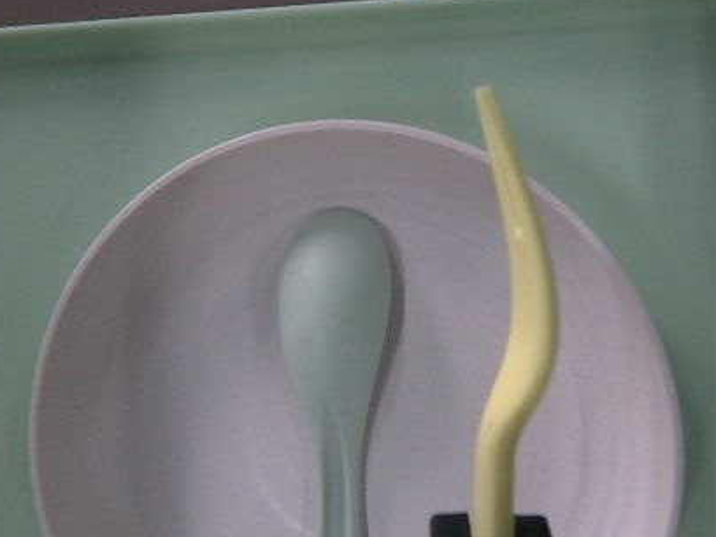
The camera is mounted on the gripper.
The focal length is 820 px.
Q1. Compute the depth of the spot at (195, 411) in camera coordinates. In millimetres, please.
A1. ~270 mm

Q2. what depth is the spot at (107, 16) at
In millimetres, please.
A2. ~280 mm

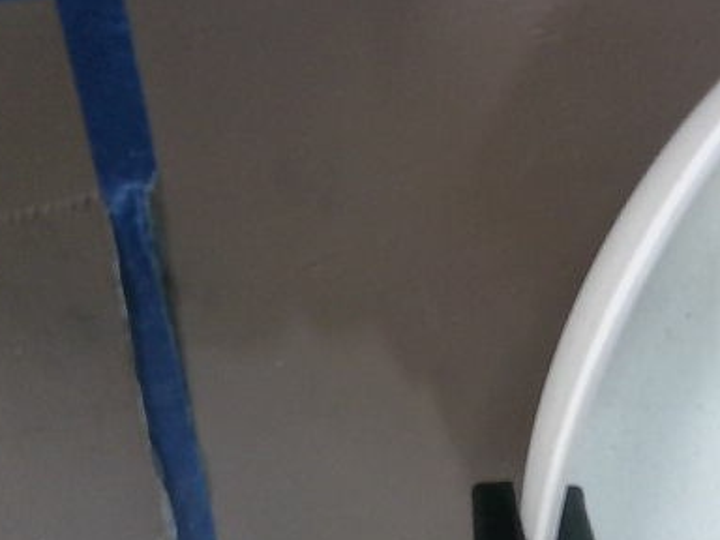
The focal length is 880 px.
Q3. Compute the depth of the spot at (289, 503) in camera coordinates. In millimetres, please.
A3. ~189 mm

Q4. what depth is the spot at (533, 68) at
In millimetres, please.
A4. ~174 mm

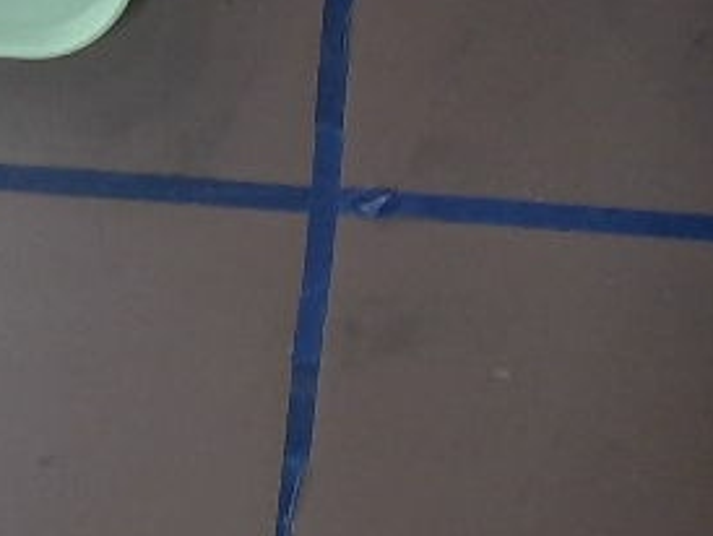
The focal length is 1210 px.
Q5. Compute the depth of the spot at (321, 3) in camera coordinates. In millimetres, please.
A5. ~399 mm

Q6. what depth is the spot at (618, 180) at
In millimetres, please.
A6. ~427 mm

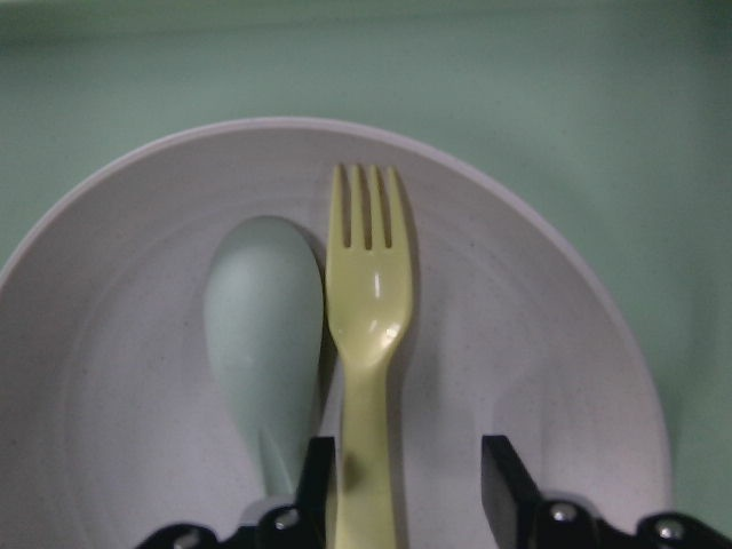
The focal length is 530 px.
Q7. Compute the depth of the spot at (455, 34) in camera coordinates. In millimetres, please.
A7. ~154 mm

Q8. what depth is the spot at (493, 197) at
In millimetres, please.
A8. ~129 mm

